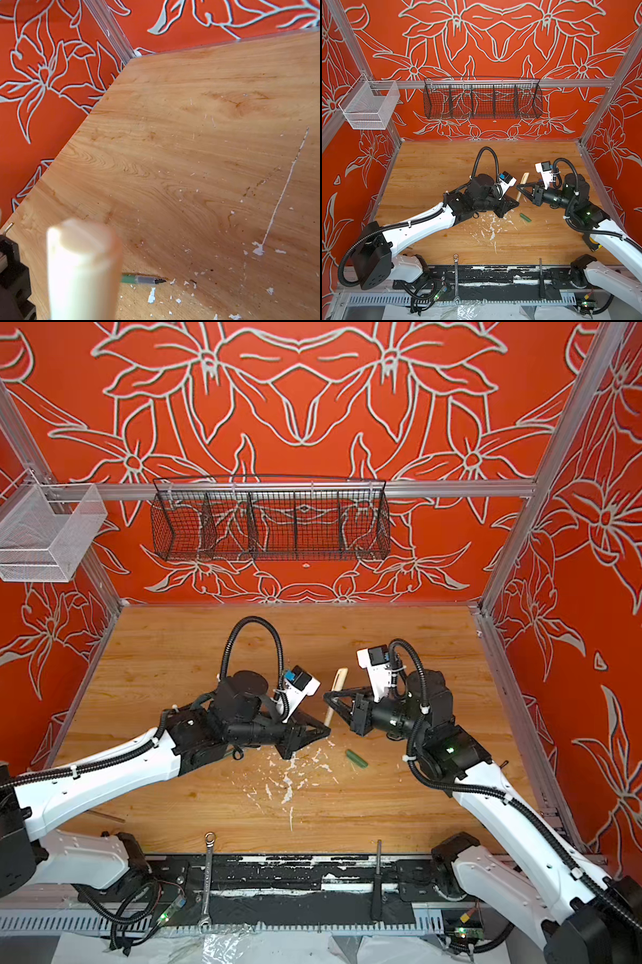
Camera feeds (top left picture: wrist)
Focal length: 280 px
z offset point (38, 15) from the green pen @ (142, 279):
30 centimeters.
z offset point (263, 200) from point (23, 296):
23 centimeters.
z offset point (32, 33) from point (262, 54):
10 centimeters.
z offset point (244, 133) from point (262, 236):
11 centimeters.
measured distance the green pen @ (142, 279) to point (262, 236):
16 centimeters.
